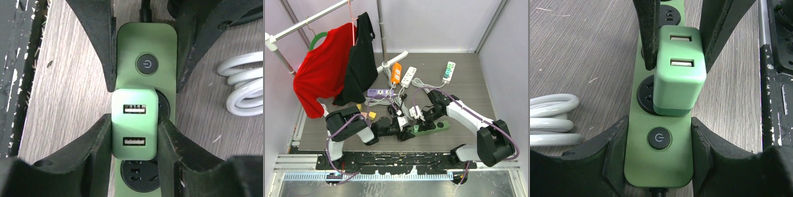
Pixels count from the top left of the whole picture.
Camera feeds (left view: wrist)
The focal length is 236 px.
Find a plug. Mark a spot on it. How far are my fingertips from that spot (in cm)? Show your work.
Where the fingertips would meet: at (133, 120), depth: about 14.9 cm
Plug: at (134, 124), depth: about 12.9 cm
Ahead = object depth - fingertip depth = 12.9 - 14.9 = -2.0 cm
Right of the fingertips: about 0.1 cm
Down from the fingertips: about 0.0 cm
Total distance = sqrt(ahead^2 + right^2 + down^2) = sqrt((-2.0)^2 + 0.1^2 + 0.0^2) = 2.0 cm
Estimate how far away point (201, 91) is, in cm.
20.7
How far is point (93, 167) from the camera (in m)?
0.089
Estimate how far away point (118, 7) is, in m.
0.210
